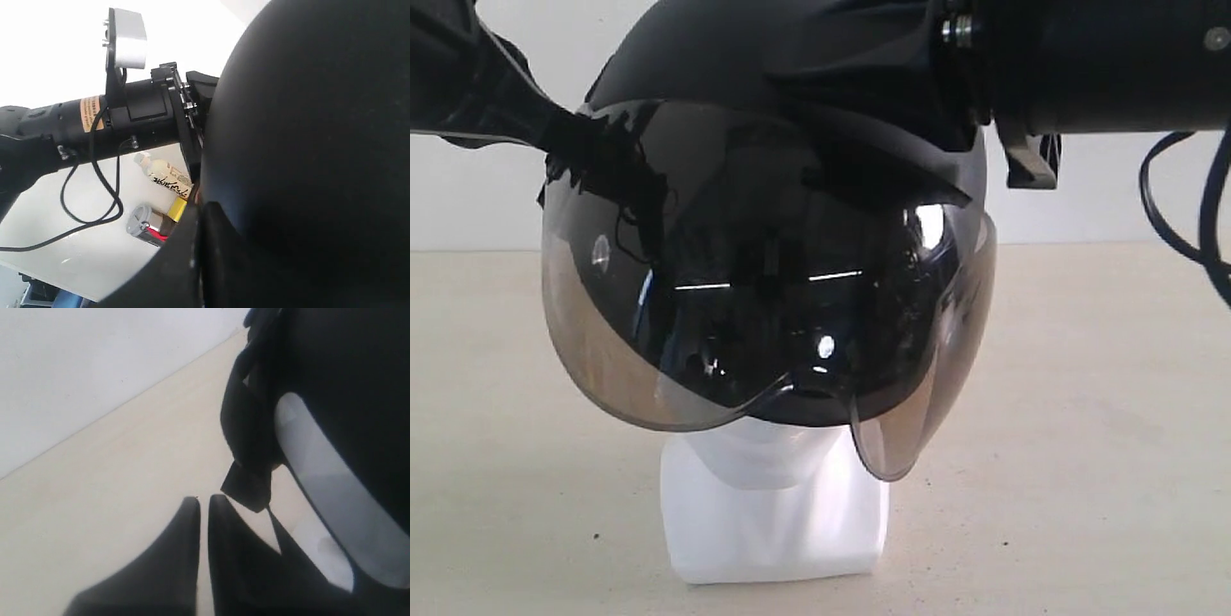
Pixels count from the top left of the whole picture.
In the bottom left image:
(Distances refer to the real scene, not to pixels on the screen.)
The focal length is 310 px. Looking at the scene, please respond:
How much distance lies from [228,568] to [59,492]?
19.68 inches

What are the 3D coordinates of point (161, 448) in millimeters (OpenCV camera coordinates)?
(-69, 1, 504)

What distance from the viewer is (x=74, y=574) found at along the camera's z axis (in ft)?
1.457

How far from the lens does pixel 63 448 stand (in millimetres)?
542

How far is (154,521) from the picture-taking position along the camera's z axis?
17.88 inches

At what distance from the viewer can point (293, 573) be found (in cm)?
6.8

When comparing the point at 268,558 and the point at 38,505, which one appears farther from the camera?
the point at 38,505

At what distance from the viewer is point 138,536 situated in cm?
45.0

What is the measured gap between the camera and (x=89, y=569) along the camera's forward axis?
0.444 m

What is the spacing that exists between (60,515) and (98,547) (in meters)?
0.086

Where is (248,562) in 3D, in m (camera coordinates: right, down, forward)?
(0.010, 0.026, 0.072)

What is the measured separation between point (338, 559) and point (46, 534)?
0.409 m

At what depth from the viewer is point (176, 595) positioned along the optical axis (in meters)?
0.054

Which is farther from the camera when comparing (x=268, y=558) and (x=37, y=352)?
(x=37, y=352)

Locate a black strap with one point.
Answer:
[246, 430]

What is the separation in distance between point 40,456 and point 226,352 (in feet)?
1.211

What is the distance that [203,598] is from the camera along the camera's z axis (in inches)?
3.90
